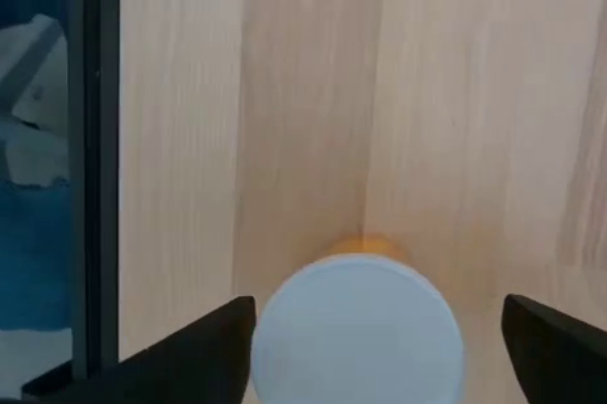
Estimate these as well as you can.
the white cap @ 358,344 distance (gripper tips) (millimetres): 22
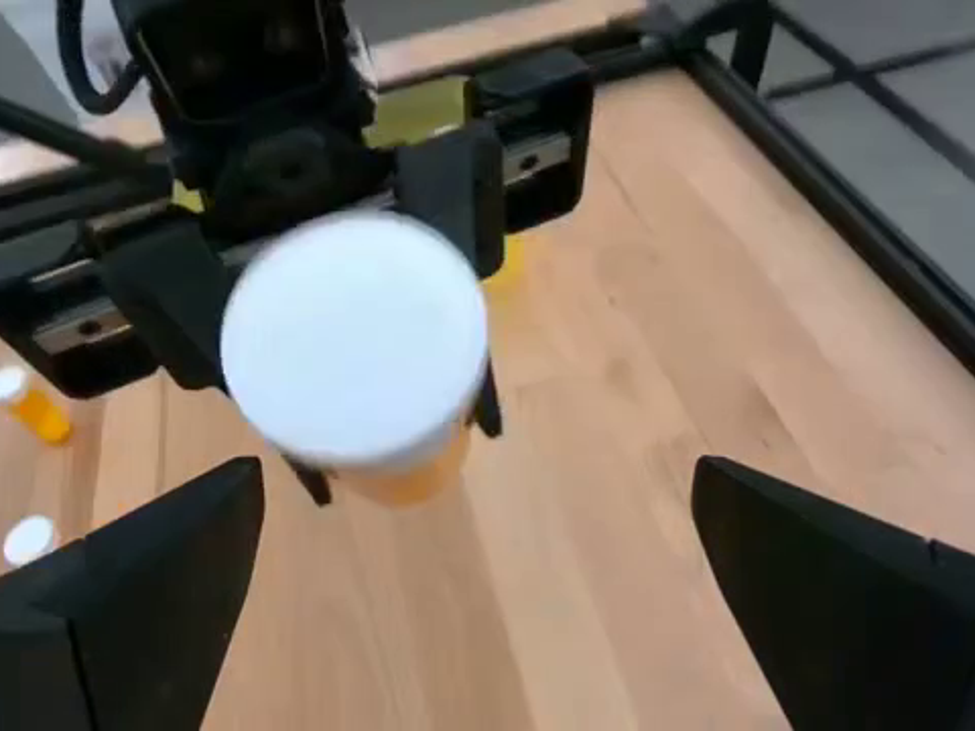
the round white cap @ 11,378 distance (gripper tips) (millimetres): 408
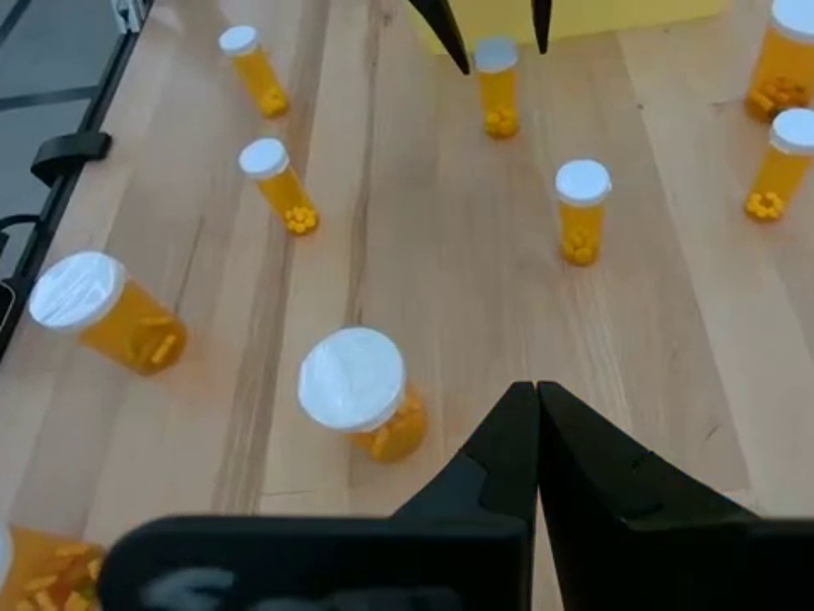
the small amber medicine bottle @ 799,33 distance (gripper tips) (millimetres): 300
